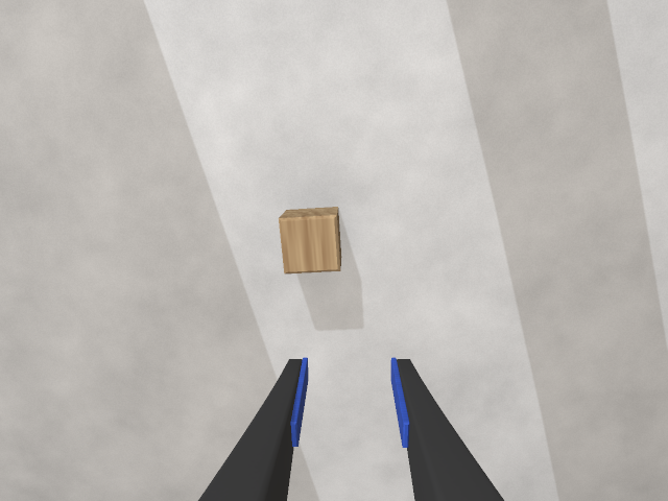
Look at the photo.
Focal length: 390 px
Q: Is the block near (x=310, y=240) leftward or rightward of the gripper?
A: left
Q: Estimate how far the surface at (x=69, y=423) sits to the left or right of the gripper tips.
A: Just about 19.4 centimeters left.
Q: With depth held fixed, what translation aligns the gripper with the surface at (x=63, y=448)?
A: Slide 20.2 centimeters left and 13.8 centimeters down.
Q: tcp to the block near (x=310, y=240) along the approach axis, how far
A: 7.4 centimeters or so.
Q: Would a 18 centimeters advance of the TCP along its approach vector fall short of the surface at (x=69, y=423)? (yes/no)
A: No.
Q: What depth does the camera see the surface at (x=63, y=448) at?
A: It's 28.2 centimeters away.
